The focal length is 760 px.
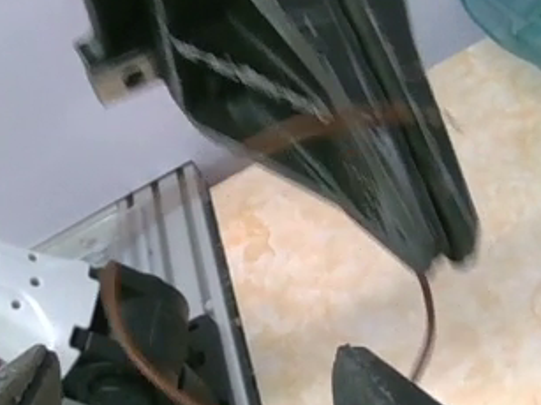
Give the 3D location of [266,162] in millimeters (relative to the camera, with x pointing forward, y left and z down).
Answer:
(182, 1, -9)

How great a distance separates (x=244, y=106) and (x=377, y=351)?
1.203ft

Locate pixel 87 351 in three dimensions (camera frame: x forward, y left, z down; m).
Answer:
(0.420, 0.104, 0.084)

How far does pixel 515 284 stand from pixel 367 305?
103 mm

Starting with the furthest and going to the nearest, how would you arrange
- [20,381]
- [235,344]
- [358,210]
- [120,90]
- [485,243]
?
[235,344] → [485,243] → [120,90] → [358,210] → [20,381]

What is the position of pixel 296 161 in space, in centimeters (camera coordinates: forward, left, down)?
(17.8, -0.6, -0.9)

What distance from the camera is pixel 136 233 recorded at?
2.416 feet

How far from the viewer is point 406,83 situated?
0.15m

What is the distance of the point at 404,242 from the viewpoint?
6.03 inches

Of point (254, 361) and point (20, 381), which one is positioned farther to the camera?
point (254, 361)

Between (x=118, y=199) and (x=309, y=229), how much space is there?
0.24m

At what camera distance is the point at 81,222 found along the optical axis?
0.79 m

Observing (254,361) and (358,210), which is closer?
(358,210)

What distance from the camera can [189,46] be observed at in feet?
0.59

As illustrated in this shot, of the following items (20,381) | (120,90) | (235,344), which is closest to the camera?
(20,381)

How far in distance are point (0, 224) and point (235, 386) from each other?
1.152ft

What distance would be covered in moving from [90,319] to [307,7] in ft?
1.07

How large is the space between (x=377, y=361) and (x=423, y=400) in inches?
0.77

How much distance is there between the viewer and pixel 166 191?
30.01 inches

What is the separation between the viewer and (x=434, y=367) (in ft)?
1.62

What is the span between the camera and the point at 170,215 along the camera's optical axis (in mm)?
728

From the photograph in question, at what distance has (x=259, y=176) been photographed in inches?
28.01
